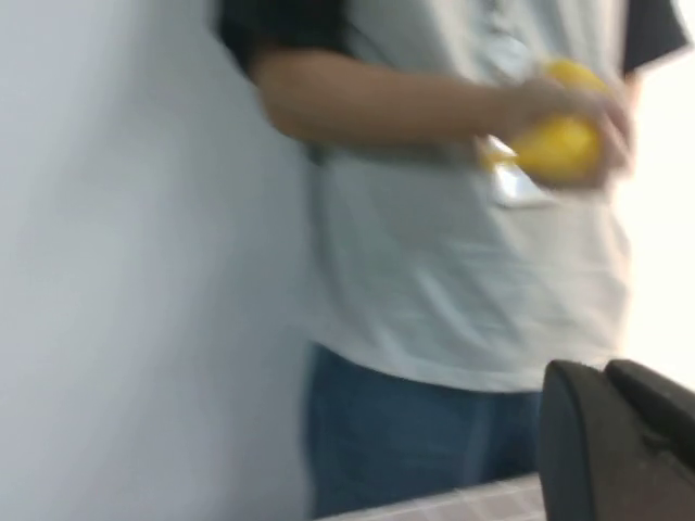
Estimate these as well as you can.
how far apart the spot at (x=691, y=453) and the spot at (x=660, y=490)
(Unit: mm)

Looks like 12 millimetres.

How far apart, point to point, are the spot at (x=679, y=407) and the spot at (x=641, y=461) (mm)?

~18 millimetres

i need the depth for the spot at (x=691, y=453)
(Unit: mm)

About 80 millimetres from the camera.

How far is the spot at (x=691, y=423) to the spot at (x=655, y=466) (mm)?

Approximately 12 millimetres.

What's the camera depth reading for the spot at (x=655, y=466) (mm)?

Depth: 78 millimetres.

